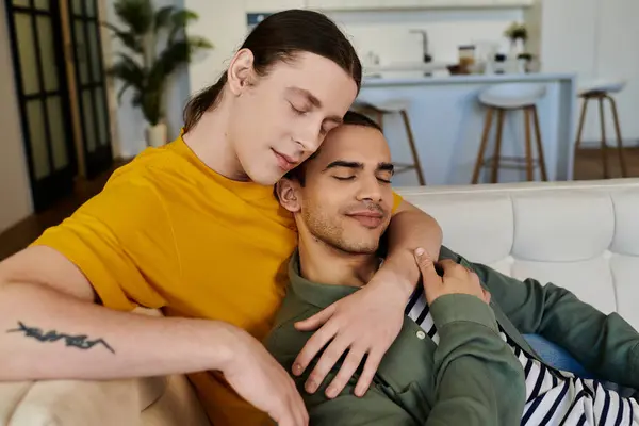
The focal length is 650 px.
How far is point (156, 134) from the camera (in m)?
6.805
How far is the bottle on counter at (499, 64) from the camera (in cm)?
509.8
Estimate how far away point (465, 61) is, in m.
5.213
